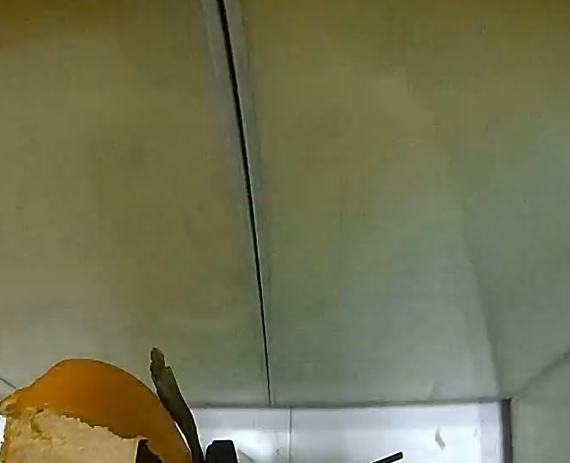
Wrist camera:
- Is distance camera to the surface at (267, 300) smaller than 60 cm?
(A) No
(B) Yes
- B
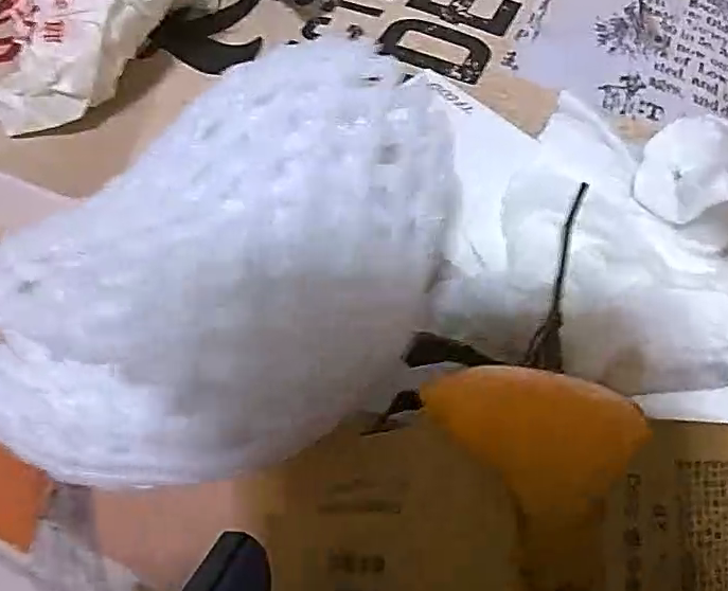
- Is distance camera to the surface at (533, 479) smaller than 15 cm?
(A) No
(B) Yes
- B
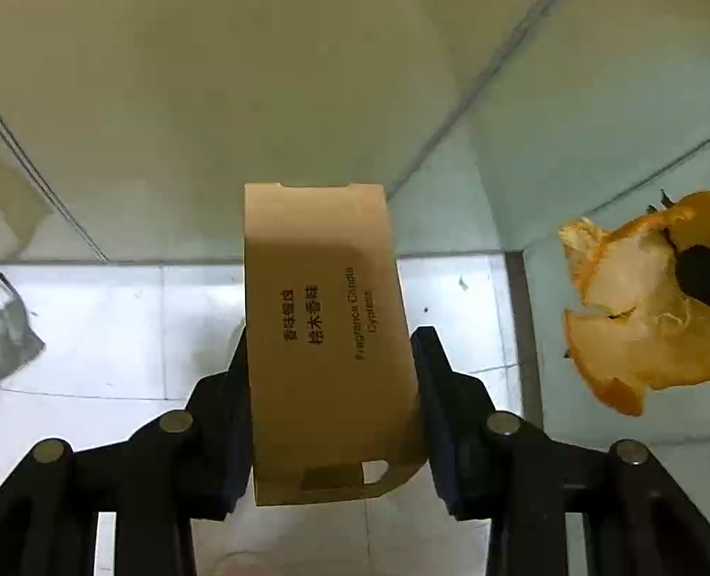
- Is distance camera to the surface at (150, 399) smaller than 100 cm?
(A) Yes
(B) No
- A
